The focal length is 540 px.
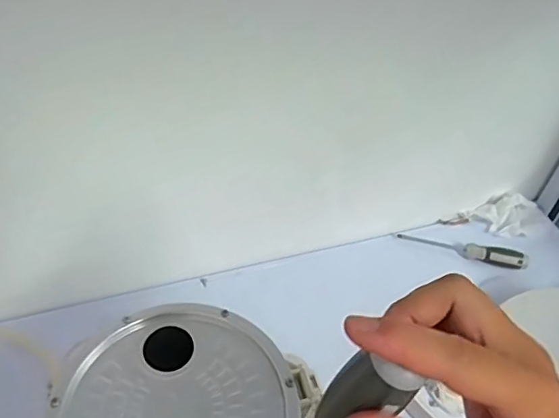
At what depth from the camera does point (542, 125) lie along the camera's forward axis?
32.65 inches

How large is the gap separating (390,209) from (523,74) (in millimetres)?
279

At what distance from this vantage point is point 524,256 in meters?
0.80

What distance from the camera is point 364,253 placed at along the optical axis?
838 mm

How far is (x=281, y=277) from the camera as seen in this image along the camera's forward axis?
33.28 inches

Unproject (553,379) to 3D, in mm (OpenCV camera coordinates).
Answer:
(119, 74, 233)

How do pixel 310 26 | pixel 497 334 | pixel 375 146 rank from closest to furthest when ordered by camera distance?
1. pixel 497 334
2. pixel 310 26
3. pixel 375 146

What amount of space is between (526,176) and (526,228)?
0.09 meters

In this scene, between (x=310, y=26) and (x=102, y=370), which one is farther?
(x=310, y=26)

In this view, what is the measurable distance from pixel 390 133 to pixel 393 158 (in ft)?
0.13

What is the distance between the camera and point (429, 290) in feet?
0.82

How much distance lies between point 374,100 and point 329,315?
33.8 centimetres

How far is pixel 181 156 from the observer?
0.84 meters

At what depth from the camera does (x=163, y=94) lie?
80.1 centimetres

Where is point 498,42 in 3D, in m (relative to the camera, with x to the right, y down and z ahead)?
(0.309, -0.236, 0.756)

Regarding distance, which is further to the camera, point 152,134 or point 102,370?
point 152,134

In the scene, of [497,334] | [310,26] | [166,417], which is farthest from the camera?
[310,26]

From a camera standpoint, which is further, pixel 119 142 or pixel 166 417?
pixel 119 142

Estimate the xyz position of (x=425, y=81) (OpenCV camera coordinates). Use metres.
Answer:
(0.215, -0.188, 0.790)

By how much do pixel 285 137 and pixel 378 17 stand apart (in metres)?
0.23

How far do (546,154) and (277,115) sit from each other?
16.88 inches

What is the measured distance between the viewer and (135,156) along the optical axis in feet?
2.70

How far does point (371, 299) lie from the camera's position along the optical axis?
0.83 m
